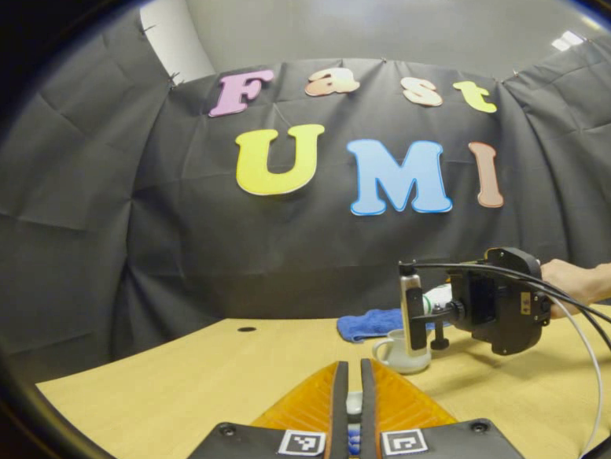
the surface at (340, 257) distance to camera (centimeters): 81.4
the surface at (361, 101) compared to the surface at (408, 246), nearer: surface at (408, 246)
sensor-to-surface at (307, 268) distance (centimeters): 82.2
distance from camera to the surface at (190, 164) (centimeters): 88.5
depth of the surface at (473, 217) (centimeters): 78.4
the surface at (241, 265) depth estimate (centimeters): 84.1
